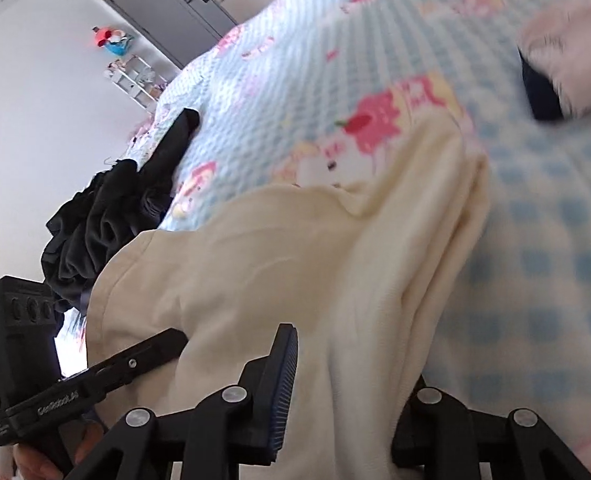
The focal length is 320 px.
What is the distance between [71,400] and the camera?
0.130 metres

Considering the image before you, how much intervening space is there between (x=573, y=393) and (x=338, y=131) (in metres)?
0.311

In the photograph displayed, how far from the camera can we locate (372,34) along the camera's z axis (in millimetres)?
436

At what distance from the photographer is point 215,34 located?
245.0cm

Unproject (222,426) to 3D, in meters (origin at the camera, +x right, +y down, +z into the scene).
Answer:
(-0.019, 0.045, 0.067)

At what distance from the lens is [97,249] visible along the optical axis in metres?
0.512

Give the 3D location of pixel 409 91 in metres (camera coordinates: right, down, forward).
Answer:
(0.112, -0.152, 0.287)

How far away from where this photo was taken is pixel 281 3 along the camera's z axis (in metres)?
0.925

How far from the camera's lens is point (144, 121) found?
243.4cm

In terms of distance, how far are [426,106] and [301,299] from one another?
8.36 inches

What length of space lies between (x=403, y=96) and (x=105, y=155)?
8.819 ft

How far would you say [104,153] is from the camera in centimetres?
228.4

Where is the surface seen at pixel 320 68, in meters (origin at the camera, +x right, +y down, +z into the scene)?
(0.035, -0.280, 0.471)

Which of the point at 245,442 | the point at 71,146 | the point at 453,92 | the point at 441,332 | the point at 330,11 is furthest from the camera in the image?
the point at 71,146

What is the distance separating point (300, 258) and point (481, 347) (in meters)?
0.099

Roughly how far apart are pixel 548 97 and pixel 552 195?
93 mm

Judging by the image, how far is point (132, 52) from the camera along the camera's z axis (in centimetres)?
238.9

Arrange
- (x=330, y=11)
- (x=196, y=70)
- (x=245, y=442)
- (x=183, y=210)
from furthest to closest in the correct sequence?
(x=196, y=70)
(x=330, y=11)
(x=183, y=210)
(x=245, y=442)

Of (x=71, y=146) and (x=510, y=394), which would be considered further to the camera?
(x=71, y=146)

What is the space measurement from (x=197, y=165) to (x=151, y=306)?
0.423 m

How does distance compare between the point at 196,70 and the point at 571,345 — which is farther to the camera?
the point at 196,70

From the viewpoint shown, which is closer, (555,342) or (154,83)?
(555,342)

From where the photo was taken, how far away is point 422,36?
0.337m
